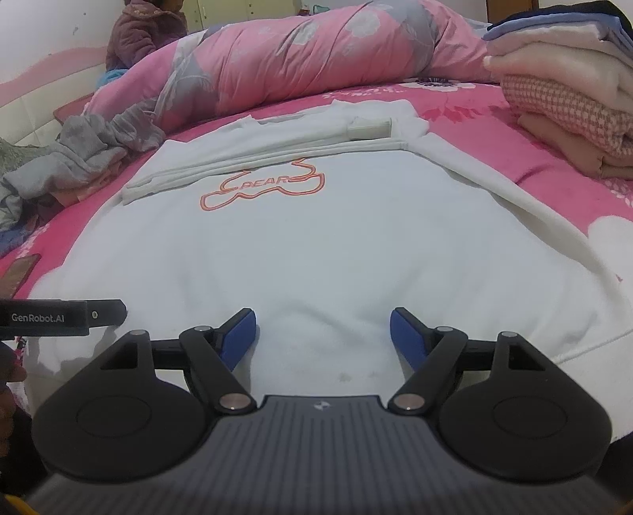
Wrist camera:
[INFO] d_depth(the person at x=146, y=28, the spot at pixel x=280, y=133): 28 centimeters
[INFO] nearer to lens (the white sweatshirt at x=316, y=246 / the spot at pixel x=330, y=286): the spot at pixel x=330, y=286
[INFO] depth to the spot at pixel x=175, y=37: 83 centimeters
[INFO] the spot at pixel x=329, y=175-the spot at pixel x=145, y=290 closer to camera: the spot at pixel x=145, y=290
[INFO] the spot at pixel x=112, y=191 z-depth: 44 centimeters
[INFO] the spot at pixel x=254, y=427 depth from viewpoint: 5 centimeters
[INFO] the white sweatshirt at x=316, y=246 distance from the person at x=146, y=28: 111 centimeters
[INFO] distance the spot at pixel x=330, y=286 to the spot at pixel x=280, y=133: 32 centimeters
